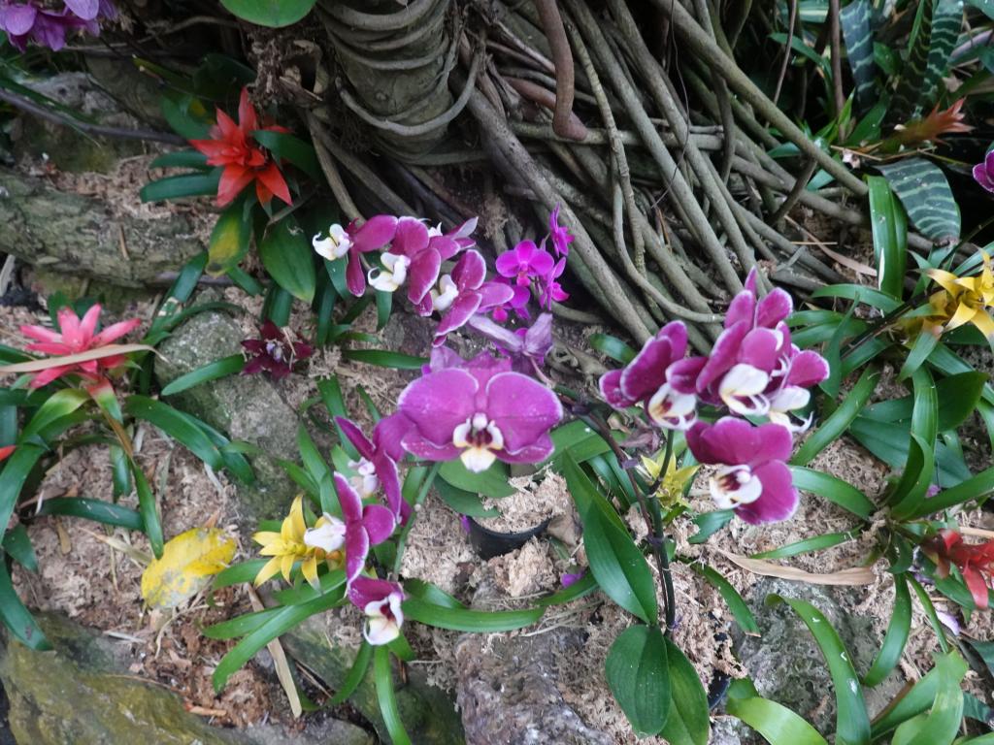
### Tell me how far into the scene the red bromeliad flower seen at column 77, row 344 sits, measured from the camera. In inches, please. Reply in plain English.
The distance from the camera to the red bromeliad flower seen at column 77, row 344 is 23.6 in.

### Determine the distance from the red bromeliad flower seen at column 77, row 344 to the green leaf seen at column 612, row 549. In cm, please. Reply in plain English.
The segment joining the red bromeliad flower seen at column 77, row 344 and the green leaf seen at column 612, row 549 has a length of 47.7 cm.

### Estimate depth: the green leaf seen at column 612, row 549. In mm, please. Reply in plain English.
The z-distance from the camera to the green leaf seen at column 612, row 549 is 461 mm.

